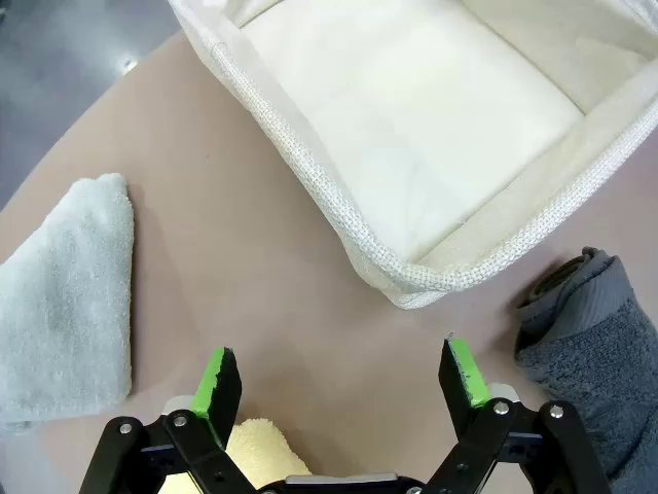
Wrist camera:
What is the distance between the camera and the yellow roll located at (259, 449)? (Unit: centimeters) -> 20.4 cm.
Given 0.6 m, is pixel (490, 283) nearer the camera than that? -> Yes.
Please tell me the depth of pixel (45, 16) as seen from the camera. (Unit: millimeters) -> 1656 mm.
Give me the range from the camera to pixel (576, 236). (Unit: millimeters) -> 227 mm.
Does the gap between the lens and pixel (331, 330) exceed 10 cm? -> Yes.
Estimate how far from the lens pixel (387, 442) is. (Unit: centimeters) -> 23.1 cm.
